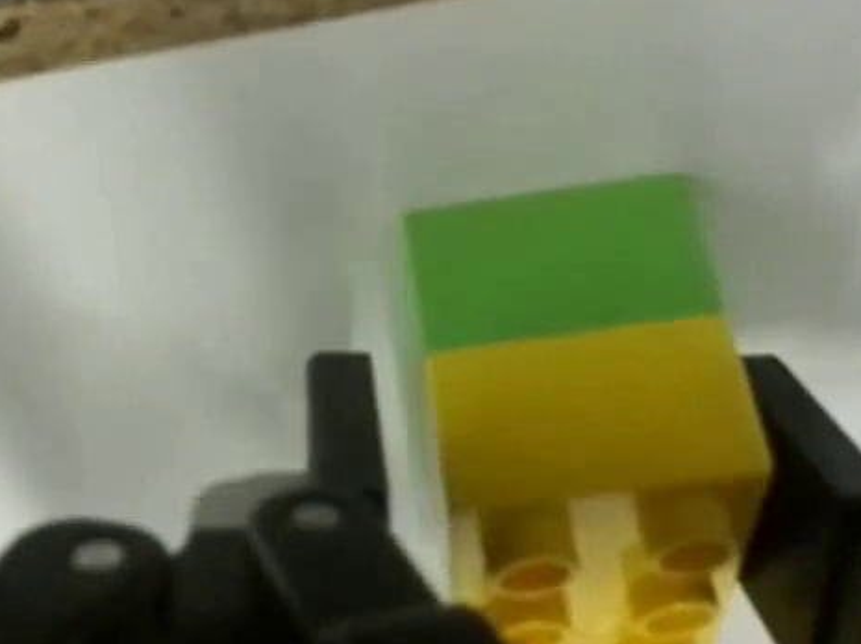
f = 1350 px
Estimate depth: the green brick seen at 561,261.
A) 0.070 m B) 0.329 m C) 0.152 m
C

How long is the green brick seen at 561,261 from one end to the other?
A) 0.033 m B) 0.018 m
A

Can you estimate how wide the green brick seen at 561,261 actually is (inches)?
0.7 in

